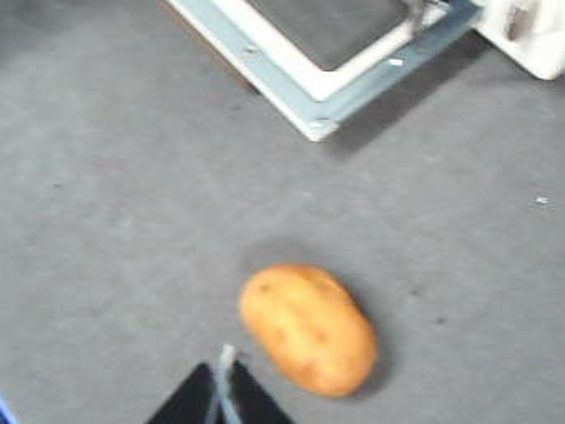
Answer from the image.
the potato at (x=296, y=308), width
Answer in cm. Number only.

5.9

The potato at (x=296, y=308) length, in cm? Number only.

9.0

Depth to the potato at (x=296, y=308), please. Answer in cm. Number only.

44.0

